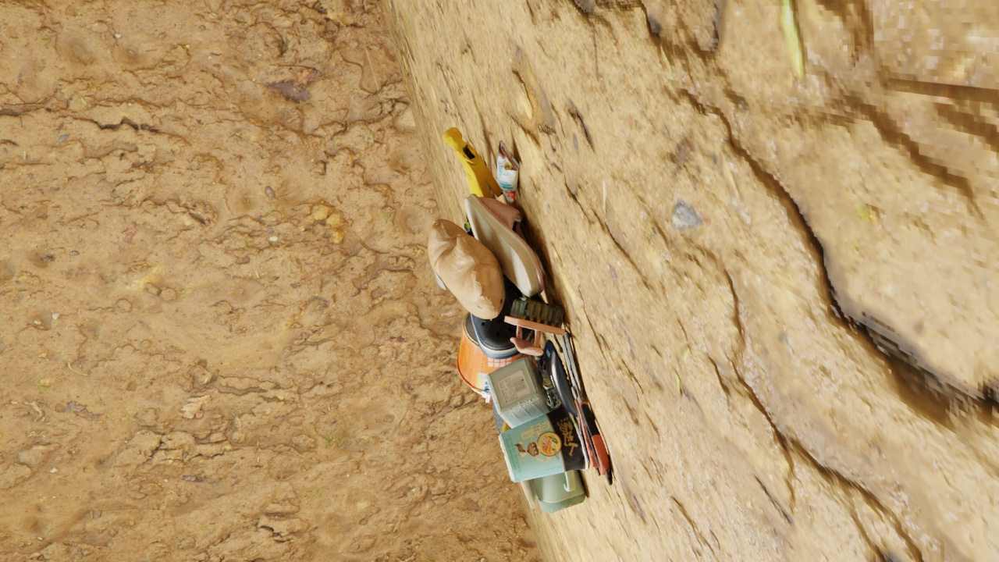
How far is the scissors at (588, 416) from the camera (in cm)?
95.2
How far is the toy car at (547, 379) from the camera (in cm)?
111.8
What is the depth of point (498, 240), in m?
1.010
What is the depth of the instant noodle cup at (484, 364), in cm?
128.0
